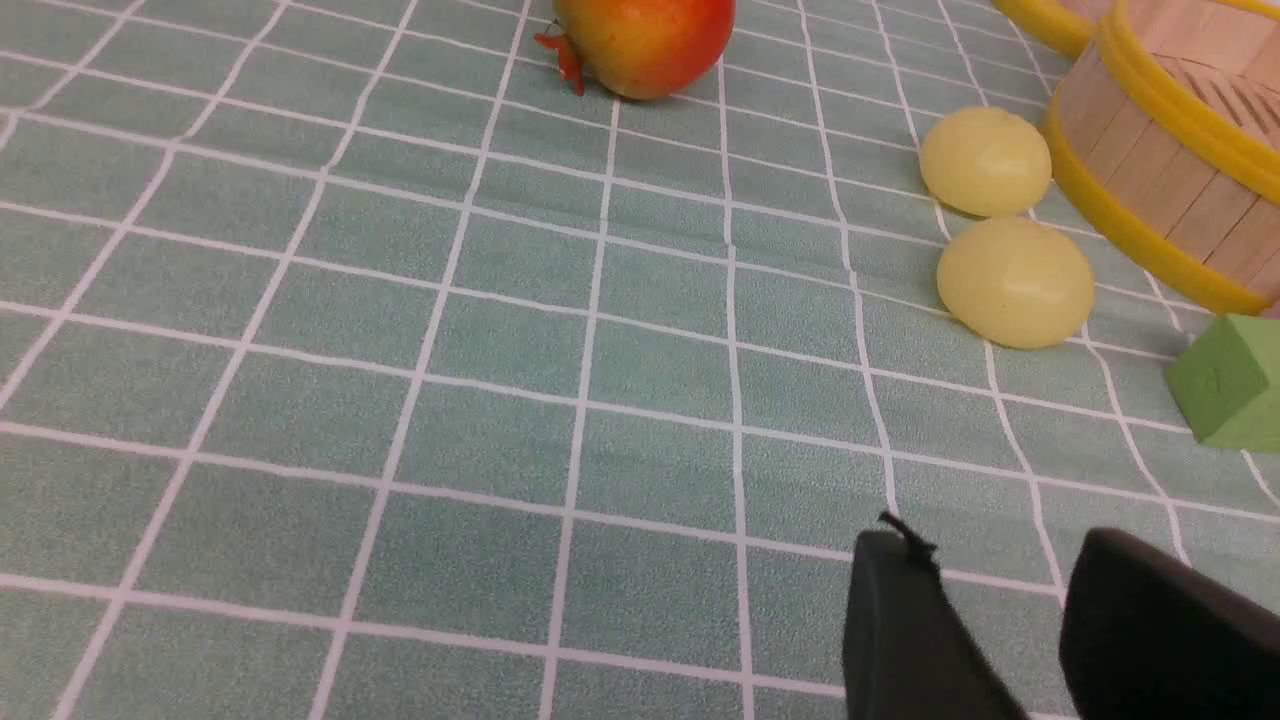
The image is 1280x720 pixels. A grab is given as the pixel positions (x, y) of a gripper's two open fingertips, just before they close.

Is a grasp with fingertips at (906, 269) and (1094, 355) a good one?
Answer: Yes

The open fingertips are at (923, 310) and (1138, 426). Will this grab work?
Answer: No

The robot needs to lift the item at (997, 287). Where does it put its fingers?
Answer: [[907, 261], [1096, 349]]

